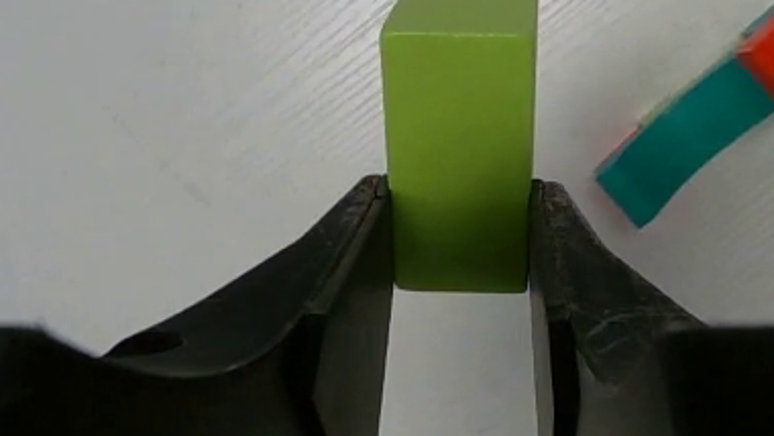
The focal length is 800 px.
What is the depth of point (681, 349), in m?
0.034
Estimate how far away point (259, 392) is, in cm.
6.5
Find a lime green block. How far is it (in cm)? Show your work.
Location: (459, 45)
Endpoints: (388, 139), (532, 139)
Apparent span = 532 - 388 = 144 px
Actual span ~ 2.4 cm
Depth = focal length * actual span / apparent span = 800 * 2.4 / 144 = 13.3 cm
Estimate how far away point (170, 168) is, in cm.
34.8
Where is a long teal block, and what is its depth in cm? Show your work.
Location: (726, 100)
Endpoints: (660, 110), (704, 161)
Apparent span = sqrt((704 - 660)**2 + (161 - 110)**2) = 67 px
Actual span ~ 2.4 cm
Depth = focal length * actual span / apparent span = 800 * 2.4 / 67 = 28.7 cm
